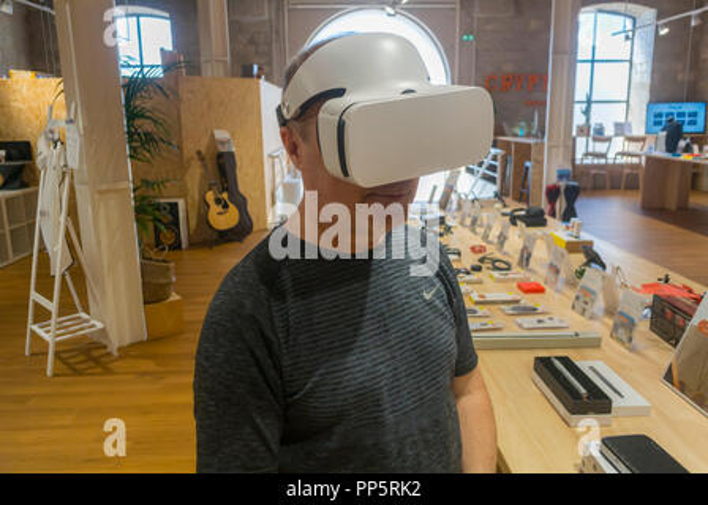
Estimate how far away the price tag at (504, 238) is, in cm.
273.9
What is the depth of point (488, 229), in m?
3.014
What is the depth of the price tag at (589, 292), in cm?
177.8
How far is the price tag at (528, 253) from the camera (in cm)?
242.2
